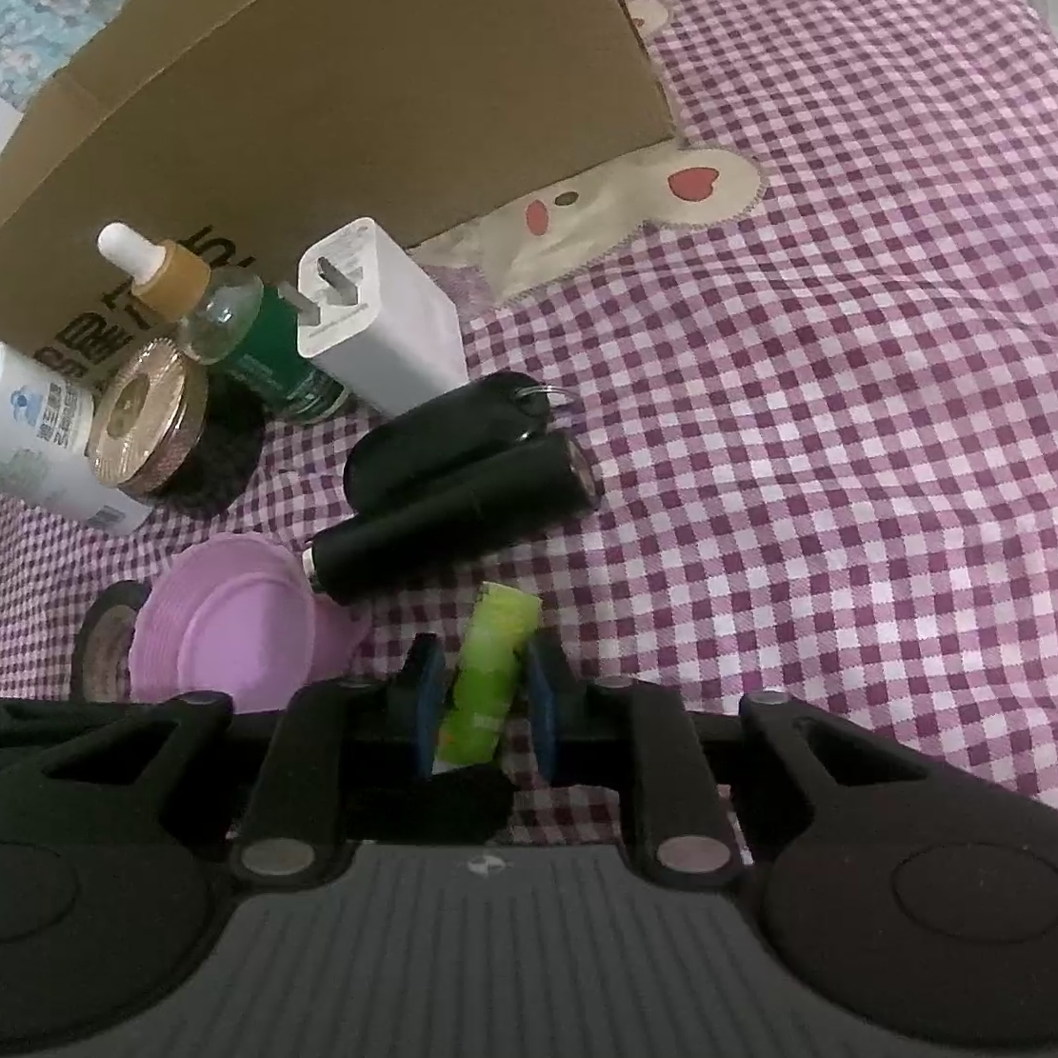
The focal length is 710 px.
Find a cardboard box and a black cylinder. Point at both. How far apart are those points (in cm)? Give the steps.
Cardboard box: pixel (405, 39), depth ≈ 16.9 cm
Black cylinder: pixel (500, 499), depth ≈ 16.8 cm
Offset across the image ≈ 12.9 cm
Depth offset = 16.9 − 16.8 = 0.1 cm
Straight-line distance = √(offset across the image² + depth offset²) = √(12.9² + 0.1²) = 12.9 cm
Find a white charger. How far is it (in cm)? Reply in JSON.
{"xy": [378, 328], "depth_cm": 17.6}
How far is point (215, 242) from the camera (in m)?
0.231
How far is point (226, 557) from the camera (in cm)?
21.2
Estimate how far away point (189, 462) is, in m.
0.224
